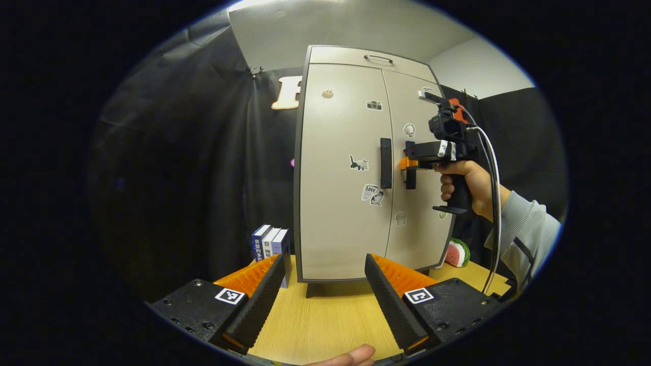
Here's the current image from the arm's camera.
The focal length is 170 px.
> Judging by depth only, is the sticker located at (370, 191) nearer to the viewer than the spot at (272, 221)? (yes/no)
Yes
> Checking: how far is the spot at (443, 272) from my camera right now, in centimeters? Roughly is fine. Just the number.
49
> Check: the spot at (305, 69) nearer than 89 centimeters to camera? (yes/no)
Yes
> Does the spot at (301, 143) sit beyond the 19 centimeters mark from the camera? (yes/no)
Yes
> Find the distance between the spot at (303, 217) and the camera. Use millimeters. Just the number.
420
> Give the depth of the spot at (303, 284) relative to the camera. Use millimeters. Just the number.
550
